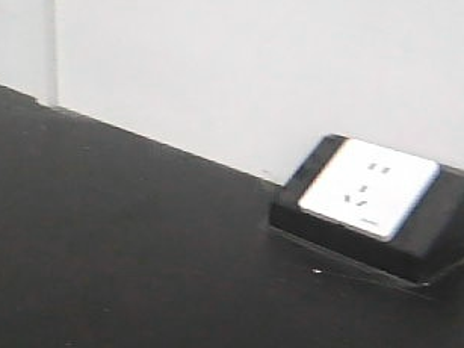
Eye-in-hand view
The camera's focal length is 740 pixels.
Find the distance between the white wall socket and the camera. Answer in centimetres.
63 centimetres

From this photo, how wide is the white wall socket? Answer in centimetres.
9 centimetres

